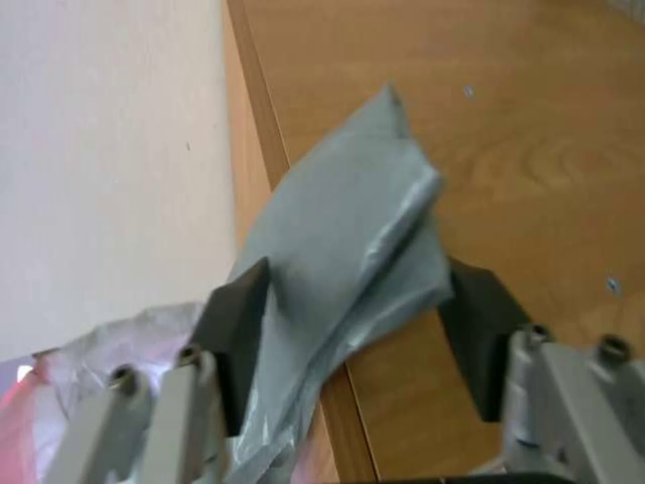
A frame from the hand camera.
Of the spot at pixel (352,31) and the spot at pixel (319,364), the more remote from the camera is the spot at pixel (352,31).
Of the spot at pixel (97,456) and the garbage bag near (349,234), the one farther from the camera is the garbage bag near (349,234).
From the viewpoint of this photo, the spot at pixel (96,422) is 7 centimeters away.
